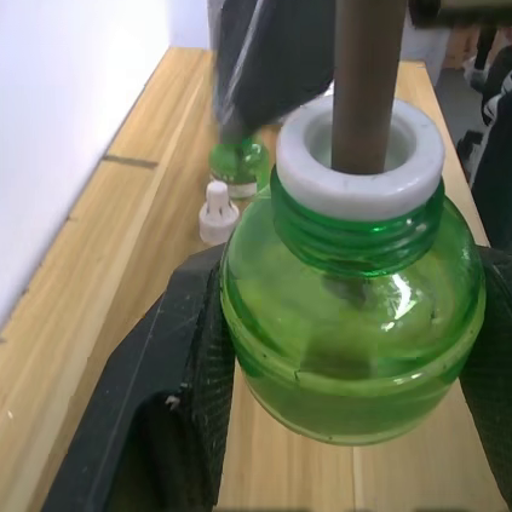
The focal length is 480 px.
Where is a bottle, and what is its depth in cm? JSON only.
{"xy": [352, 272], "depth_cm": 6.2}
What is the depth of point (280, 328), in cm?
6.6
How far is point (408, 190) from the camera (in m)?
0.057
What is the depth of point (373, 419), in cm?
7.2
